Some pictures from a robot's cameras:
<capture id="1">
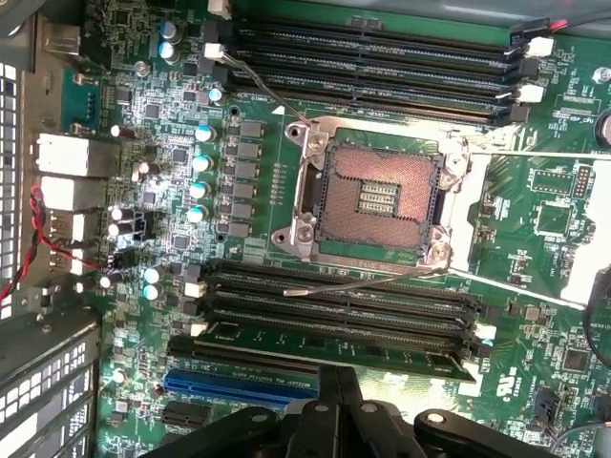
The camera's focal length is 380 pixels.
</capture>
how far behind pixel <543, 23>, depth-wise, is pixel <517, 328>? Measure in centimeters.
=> roughly 3.3 cm
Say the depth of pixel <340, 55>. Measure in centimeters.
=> roughly 18.5 cm
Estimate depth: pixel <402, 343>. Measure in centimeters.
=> roughly 20.4 cm
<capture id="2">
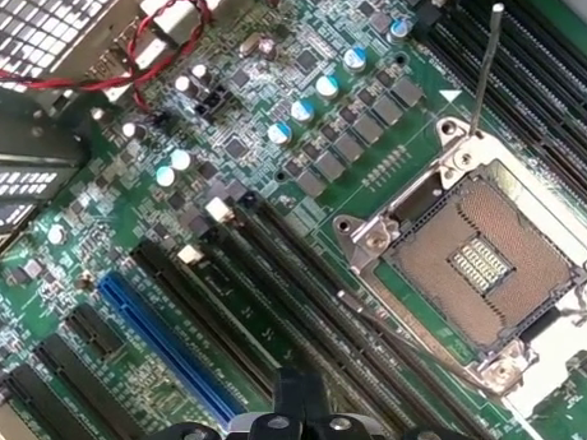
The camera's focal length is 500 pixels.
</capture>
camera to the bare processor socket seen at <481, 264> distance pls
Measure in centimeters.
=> roughly 20.5 cm
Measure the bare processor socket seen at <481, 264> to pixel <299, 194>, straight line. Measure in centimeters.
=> roughly 7.7 cm
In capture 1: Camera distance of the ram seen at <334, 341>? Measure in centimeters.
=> roughly 20.2 cm
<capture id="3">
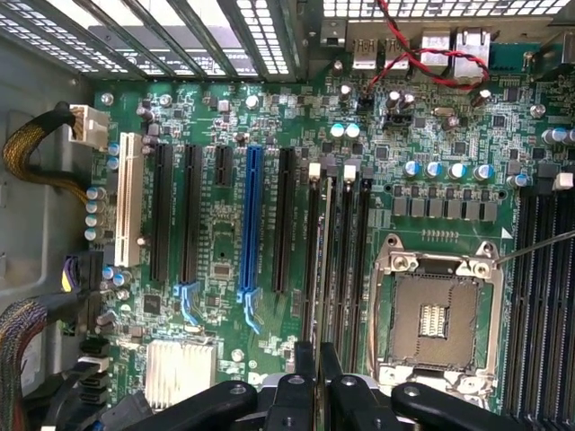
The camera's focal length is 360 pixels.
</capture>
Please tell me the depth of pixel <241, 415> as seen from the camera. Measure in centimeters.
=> roughly 8.8 cm
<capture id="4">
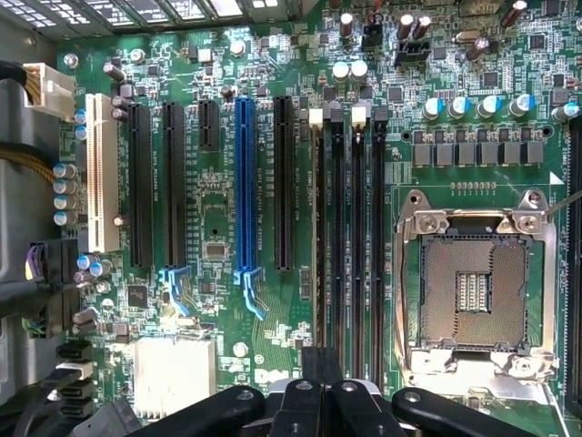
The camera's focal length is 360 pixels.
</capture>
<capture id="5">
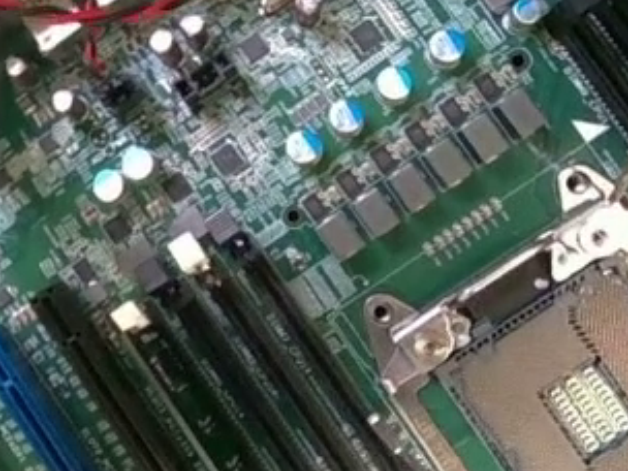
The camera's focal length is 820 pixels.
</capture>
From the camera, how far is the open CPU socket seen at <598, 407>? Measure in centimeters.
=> roughly 20.7 cm
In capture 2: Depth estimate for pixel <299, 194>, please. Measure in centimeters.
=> roughly 20.7 cm
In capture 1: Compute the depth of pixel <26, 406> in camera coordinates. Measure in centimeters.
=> roughly 16.3 cm
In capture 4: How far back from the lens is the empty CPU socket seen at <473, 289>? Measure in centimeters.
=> roughly 18.0 cm
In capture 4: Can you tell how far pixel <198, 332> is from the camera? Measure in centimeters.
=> roughly 20.3 cm
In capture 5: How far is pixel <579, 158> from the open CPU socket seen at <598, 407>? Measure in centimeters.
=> roughly 6.1 cm
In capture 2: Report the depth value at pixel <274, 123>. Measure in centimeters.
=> roughly 20.6 cm
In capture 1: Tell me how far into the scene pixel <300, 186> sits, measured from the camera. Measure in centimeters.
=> roughly 19.1 cm
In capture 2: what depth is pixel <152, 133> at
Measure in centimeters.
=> roughly 20.9 cm
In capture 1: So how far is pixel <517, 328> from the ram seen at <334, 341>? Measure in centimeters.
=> roughly 10.0 cm
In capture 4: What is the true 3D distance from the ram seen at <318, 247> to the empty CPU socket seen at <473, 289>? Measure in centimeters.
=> roughly 8.1 cm
